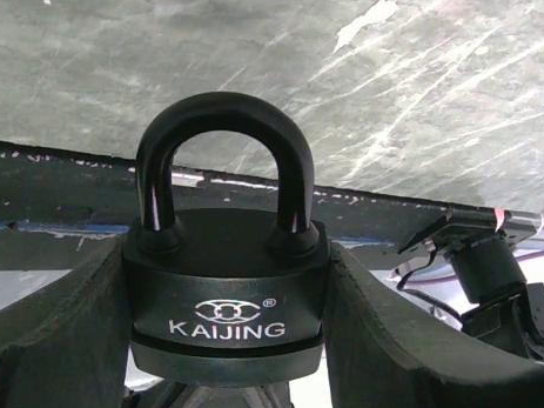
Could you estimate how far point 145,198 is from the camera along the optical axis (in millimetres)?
123

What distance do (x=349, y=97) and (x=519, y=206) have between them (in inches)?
13.47

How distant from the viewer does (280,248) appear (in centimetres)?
13.1

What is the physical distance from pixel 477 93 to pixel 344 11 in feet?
0.436

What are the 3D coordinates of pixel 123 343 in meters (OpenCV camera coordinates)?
(-0.036, 0.034, 0.122)

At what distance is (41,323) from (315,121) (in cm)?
22.1

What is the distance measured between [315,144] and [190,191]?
0.264 feet

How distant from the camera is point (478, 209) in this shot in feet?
1.674

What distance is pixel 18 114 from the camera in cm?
21.2

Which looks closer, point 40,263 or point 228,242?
point 228,242

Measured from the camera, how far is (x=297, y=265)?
0.420 ft

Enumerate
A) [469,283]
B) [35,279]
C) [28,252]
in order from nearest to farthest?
1. [28,252]
2. [35,279]
3. [469,283]

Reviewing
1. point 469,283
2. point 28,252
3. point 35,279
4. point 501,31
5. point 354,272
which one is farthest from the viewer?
point 469,283

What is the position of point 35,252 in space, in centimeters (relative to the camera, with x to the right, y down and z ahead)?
(-14.7, 3.0, 31.0)

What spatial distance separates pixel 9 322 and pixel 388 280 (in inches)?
22.63

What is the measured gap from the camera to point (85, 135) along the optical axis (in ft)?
0.776

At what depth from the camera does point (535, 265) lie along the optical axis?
0.786 metres

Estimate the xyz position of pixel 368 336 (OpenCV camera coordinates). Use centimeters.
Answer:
(1.6, 2.3, 8.8)

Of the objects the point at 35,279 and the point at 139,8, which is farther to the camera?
the point at 35,279

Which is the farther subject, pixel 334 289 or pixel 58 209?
pixel 58 209

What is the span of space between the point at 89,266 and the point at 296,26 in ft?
0.477

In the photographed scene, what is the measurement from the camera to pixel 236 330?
132mm

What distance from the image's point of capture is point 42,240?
0.300 m
